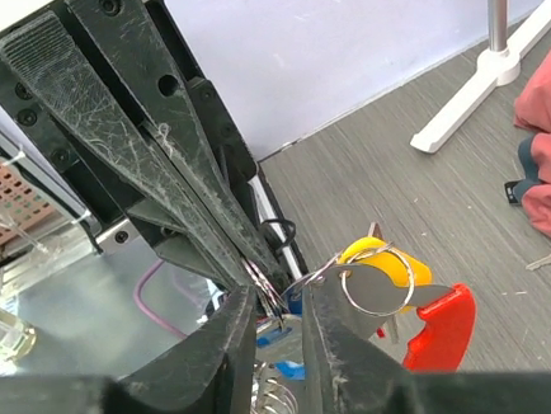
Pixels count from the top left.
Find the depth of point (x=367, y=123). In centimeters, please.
Around 78.0 cm
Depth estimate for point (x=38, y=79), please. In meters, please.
Around 0.166 m
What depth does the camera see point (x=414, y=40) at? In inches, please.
Around 32.7 in
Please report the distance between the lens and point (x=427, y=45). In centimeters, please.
Around 84.3 cm
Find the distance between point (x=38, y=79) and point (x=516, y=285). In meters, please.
Around 0.516 m
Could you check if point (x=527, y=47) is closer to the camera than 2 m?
Yes
